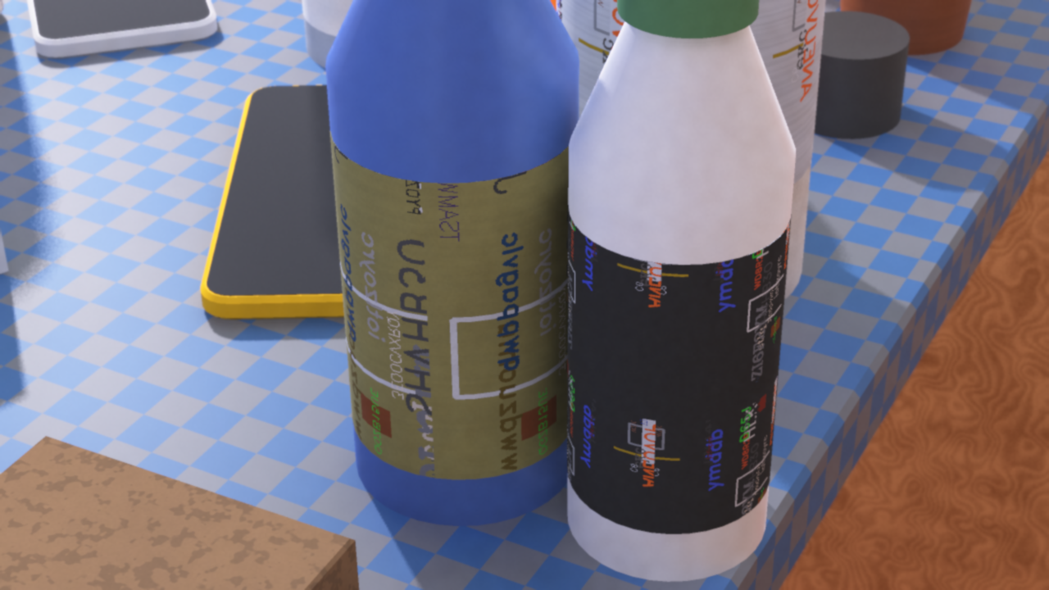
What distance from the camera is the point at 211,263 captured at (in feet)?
1.795

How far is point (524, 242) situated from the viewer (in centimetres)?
41.6

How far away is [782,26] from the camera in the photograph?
48.5 cm

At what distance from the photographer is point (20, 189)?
60.4 centimetres

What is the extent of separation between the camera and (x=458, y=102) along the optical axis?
1.288 ft

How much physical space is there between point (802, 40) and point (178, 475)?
205mm

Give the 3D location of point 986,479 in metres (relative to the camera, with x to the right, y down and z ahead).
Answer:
(0.306, 0.122, 1.192)

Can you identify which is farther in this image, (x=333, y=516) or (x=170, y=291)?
(x=170, y=291)

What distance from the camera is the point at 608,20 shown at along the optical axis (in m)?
0.486

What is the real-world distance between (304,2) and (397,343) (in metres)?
0.281

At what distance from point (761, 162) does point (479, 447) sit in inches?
4.22

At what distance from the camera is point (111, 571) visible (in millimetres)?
371

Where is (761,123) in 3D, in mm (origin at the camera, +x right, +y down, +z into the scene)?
(51, -37, 384)

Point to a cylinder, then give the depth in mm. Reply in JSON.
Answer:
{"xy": [860, 75], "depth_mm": 615}

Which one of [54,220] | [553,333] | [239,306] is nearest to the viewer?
[553,333]

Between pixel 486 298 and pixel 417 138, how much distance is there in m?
0.044

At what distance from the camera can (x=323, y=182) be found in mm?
589

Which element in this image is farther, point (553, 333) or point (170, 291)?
point (170, 291)
